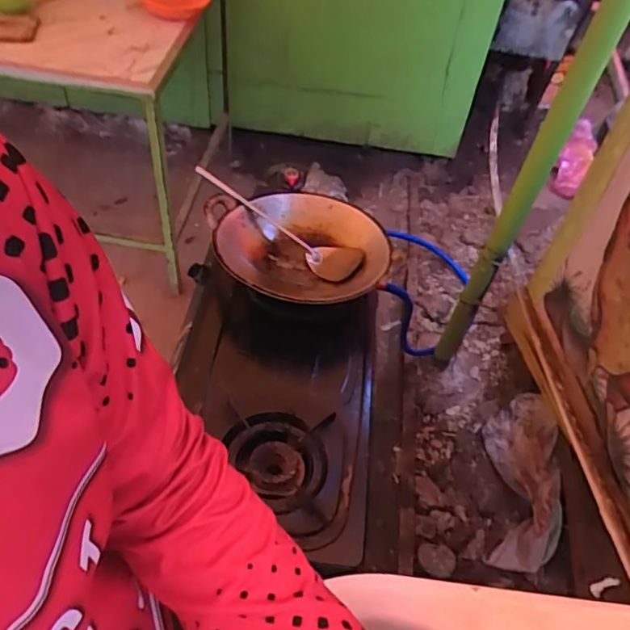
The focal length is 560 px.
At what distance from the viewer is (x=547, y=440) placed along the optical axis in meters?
1.386

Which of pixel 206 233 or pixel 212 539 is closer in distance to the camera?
pixel 212 539

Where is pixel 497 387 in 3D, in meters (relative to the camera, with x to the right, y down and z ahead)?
(0.552, 0.219, 1.701)

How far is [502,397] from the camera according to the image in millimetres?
1677

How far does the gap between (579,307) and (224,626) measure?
0.838 m

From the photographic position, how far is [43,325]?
230 mm

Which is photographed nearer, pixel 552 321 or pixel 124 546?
pixel 124 546

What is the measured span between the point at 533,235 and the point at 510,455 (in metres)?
0.881

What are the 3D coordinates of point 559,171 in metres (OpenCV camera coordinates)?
(0.906, -0.532, 2.080)

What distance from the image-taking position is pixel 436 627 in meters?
0.416

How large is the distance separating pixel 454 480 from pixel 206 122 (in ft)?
4.463

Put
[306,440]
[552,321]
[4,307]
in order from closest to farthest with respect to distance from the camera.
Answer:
[4,307] → [306,440] → [552,321]

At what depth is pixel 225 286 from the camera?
3.352 feet

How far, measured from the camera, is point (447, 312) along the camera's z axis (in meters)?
1.862

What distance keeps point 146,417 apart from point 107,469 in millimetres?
37

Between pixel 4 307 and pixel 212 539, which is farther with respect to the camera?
pixel 212 539

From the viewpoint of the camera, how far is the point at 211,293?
1047mm

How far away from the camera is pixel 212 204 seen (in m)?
1.007

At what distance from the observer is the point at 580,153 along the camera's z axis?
1.993 metres

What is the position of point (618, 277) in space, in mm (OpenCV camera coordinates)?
(449, -56, 830)

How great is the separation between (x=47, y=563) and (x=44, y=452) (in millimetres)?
47

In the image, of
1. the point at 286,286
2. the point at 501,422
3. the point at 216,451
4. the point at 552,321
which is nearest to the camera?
the point at 216,451

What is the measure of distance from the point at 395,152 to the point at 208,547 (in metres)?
1.845
